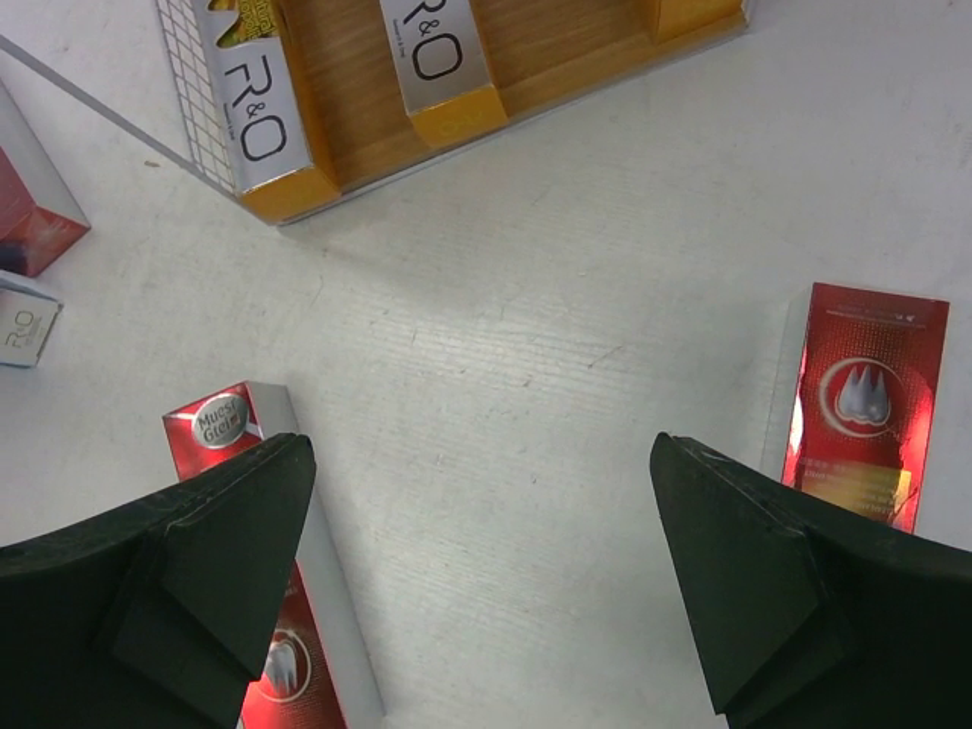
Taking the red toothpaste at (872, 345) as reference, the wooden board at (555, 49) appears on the left side in the photo.
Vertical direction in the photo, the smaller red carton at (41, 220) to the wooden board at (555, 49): up.
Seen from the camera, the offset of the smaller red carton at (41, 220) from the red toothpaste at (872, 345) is 450 millimetres to the left, 82 millimetres up and 112 millimetres forward.
